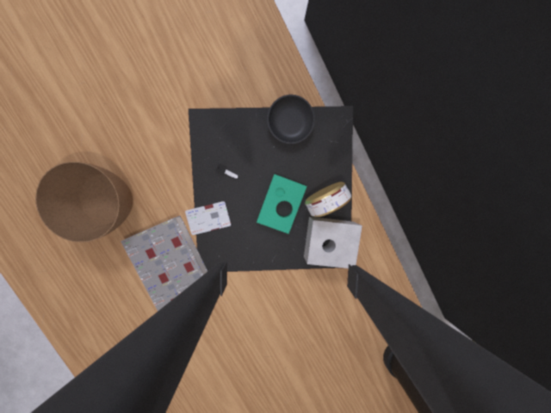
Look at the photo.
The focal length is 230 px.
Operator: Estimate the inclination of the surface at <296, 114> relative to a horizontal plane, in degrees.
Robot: 1 deg.
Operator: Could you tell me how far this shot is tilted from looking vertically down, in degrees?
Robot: 6 deg.
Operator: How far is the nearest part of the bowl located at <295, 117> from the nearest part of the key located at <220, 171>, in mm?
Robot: 109 mm.
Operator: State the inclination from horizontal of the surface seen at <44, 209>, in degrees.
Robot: 86 deg.
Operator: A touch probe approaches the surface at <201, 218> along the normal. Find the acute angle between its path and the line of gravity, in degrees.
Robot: 0 deg.
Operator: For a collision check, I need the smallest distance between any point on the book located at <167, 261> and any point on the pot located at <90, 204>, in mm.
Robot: 26 mm.
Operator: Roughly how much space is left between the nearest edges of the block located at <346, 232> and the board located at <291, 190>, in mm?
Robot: 31 mm.
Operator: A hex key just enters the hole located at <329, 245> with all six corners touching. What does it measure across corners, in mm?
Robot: 27 mm.
